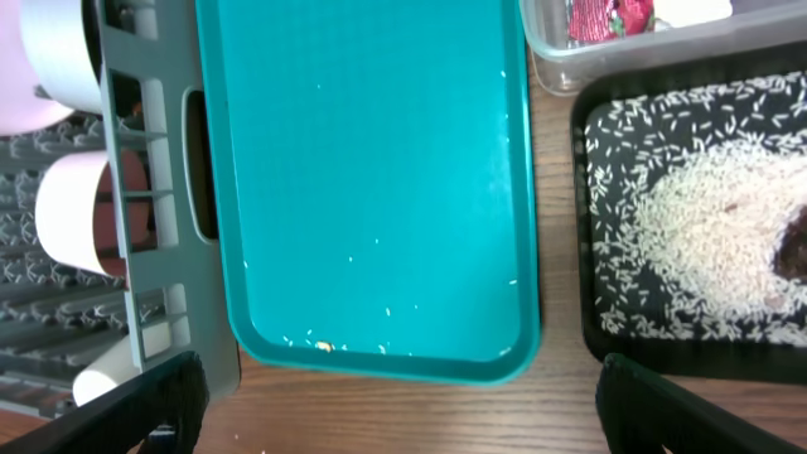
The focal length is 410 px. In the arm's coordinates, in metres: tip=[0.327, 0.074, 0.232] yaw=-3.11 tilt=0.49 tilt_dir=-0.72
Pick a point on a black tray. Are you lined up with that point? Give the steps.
Black tray: at (704, 358)
Going straight down, the gripper lands at: (513, 242)
Gap right in the picture ≈ 0.126 m
Gap up in the picture ≈ -0.069 m
Picture right, in the arm's axes = (cos(yaw), sin(yaw)) = (cos(-3.11), sin(-3.11)) = (-1.000, -0.032)
Picture up, in the arm's axes = (-sin(yaw), cos(yaw)) = (0.032, -1.000)
Move = gap right × picture right + gap up × picture up = 0.126 × (-1.000, -0.032) + (-0.069) × (0.032, -1.000) = (-0.128, 0.065) m
Goal = tip + move = (0.327, 0.074) + (-0.128, 0.065) = (0.199, 0.139) m
Length of the move = √((-0.128)² + 0.065²) = 0.144 m
Lined up (within 0.02 m)? 0.144 ≥ 0.02, so no
